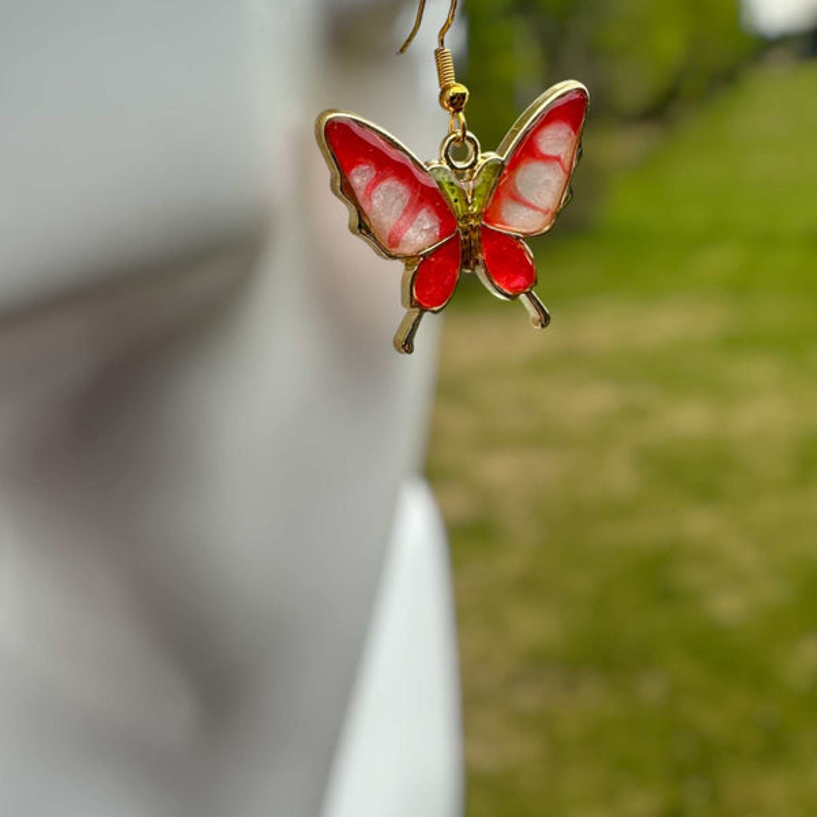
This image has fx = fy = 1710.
The camera is separated from the butterfly's left wing seen at (531,184) by 16.2cm.
In this image, the depth of pixel (138,127) is roughly 13.0cm.
The estimated depth of the red butterfly pendant from the camera is 16.1cm.
Of pixel (437,680) and pixel (278,102), the lower depth value goes to pixel (278,102).
Taking depth into account, the butterfly's left wing seen at (531,184) and the red butterfly pendant seen at (458,200) are 0.7cm apart.
